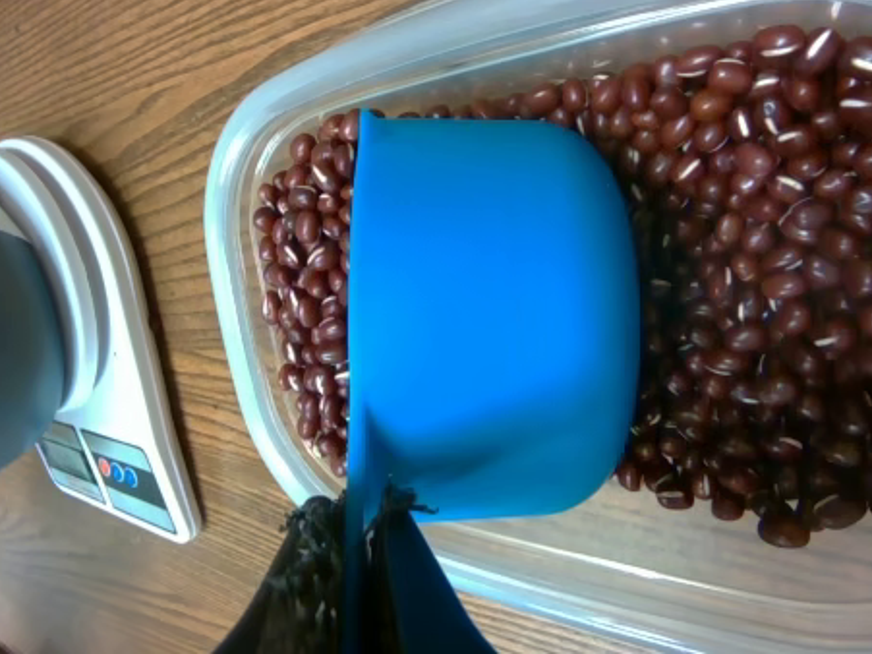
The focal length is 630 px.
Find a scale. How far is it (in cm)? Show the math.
Position in the image: (109, 447)
Opposite edges: (19, 137), (139, 525)
Size in the image = sqrt((139 - 19)**2 + (525 - 137)**2) = 406 px
Real size ~ 22.0 cm
Distance = focal length * real size / size in the image = 630 * 22.0 / 406 = 34.1 cm
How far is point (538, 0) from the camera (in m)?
0.10
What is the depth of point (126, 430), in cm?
32.6
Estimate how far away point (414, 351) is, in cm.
9.6
